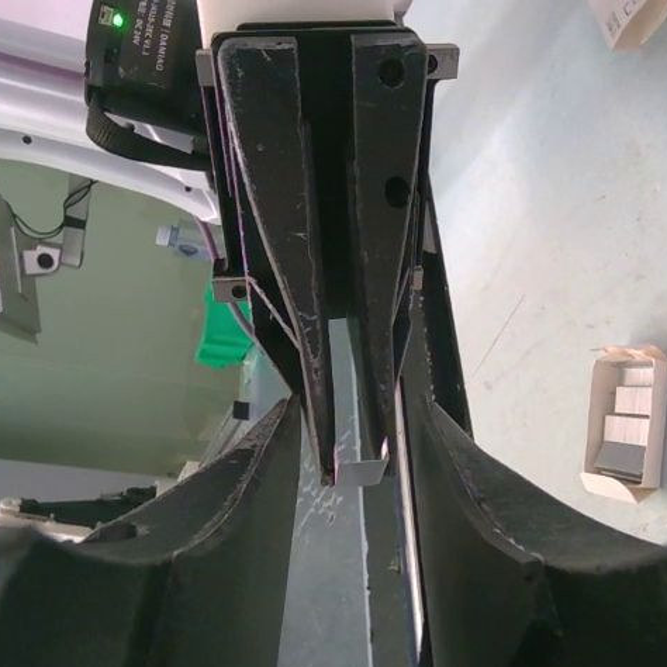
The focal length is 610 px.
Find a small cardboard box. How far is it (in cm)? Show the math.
Pixel: (632, 366)
Edges: (619, 498), (632, 347)
Size in the image = √((632 − 619)² + (498 − 347)²) = 152 px
Real size ≈ 6.6 cm
Depth = focal length × real size / size in the image = 610 × 6.6 / 152 = 26.5 cm
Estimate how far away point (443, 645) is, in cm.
9.1
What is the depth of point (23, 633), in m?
0.030
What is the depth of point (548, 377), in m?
0.329
